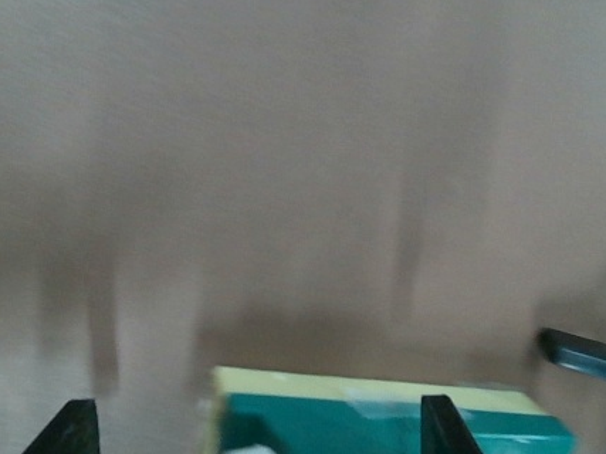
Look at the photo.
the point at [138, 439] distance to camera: 7 in
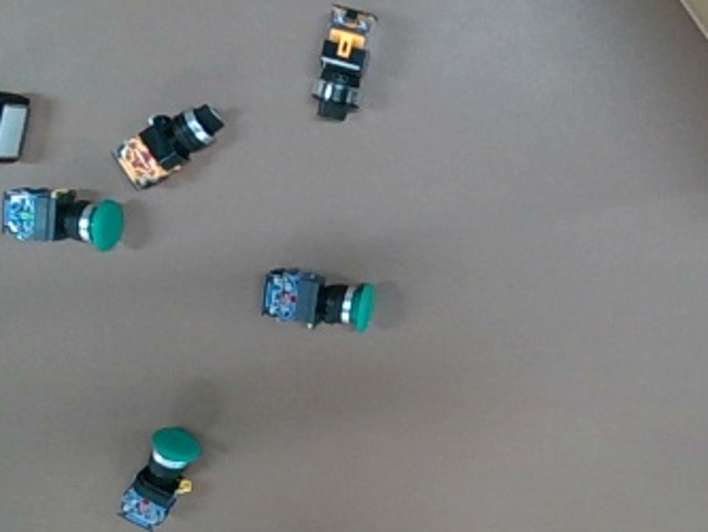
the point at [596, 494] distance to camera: 25 in
